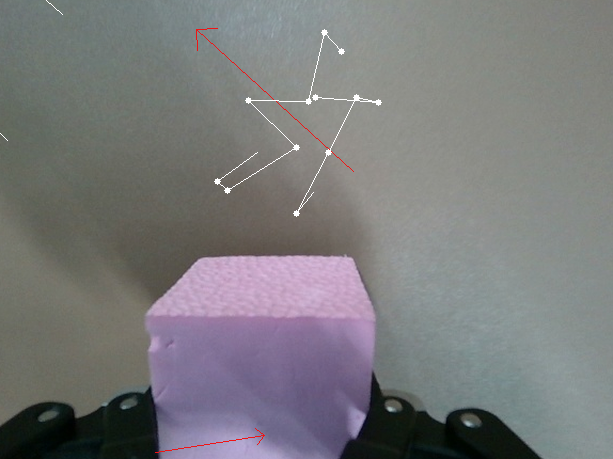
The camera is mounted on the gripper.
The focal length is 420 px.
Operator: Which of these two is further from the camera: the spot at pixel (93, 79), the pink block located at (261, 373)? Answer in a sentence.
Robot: For the spot at pixel (93, 79) versus the pink block located at (261, 373), the deeper object is the spot at pixel (93, 79).
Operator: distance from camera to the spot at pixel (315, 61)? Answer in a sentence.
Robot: The spot at pixel (315, 61) lies at roughly 165 millimeters from the camera.
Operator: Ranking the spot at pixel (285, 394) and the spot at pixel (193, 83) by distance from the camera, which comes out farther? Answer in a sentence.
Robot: Of the spot at pixel (285, 394) and the spot at pixel (193, 83), the one with the larger depth is the spot at pixel (193, 83).
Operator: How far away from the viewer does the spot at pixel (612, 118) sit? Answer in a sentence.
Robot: The image puts the spot at pixel (612, 118) at a depth of 166 millimeters.
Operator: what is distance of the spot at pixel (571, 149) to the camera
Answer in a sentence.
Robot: The distance between the lens and the spot at pixel (571, 149) is 169 millimeters.
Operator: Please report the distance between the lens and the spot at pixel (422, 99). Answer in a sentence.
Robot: Seen from the camera, the spot at pixel (422, 99) lies at a depth of 167 millimeters.
